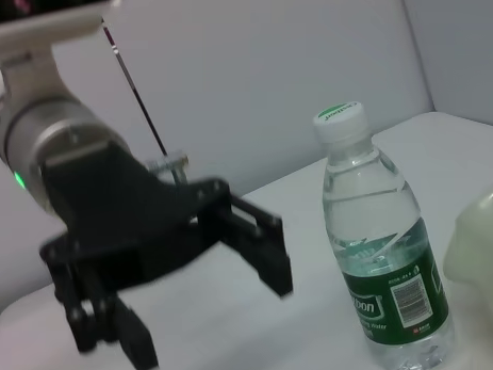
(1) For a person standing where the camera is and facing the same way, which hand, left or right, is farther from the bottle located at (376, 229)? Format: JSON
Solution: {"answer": "left"}
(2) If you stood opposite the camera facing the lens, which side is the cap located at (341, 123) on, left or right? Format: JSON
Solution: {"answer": "left"}
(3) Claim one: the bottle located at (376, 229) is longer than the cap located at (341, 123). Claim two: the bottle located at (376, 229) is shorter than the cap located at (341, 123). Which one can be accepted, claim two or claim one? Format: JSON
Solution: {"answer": "claim one"}
